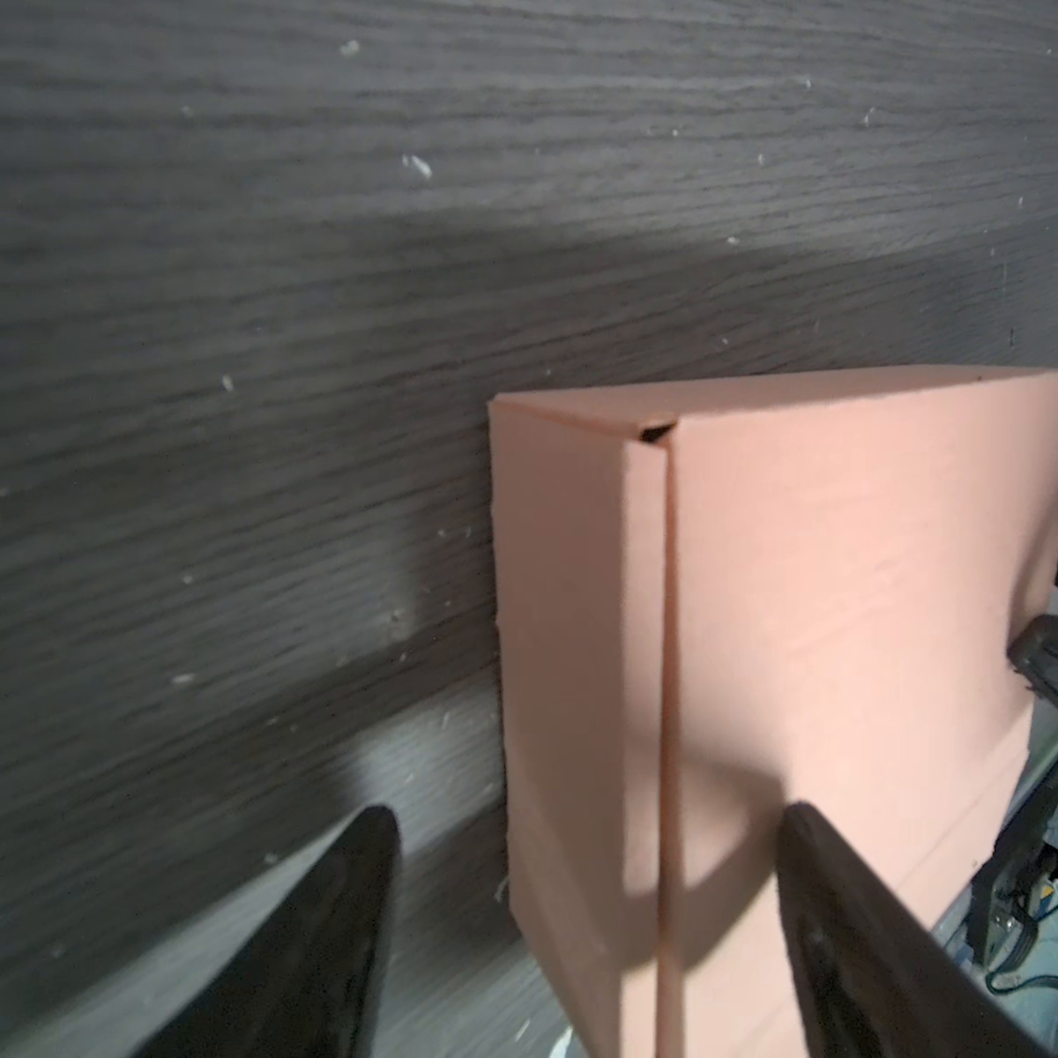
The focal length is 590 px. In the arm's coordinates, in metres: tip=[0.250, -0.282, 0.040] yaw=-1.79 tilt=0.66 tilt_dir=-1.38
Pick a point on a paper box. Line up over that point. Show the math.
Paper box: at (775, 548)
Spot straight below the gripper: (577, 847)
Gap right in the picture ≈ 0.025 m
Gap up in the picture ≈ 0.045 m
Picture right, in the arm's axes = (cos(yaw), sin(yaw)) = (cos(-1.79), sin(-1.79)) = (-0.217, -0.976)
Picture up, in the arm's axes = (-sin(yaw), cos(yaw)) = (0.976, -0.217)
Move = gap right * picture right + gap up * picture up = 0.025 * (-0.217, -0.976) + 0.045 * (0.976, -0.217) = (0.038, -0.034) m
New position = tip + move = (0.250, -0.282) + (0.038, -0.034) = (0.288, -0.316) m
Distance to move = sqrt(0.038^2 + (-0.034)^2) = 0.051 m
Lined up already (within 0.02 m)? 0.051 >= 0.02, so no
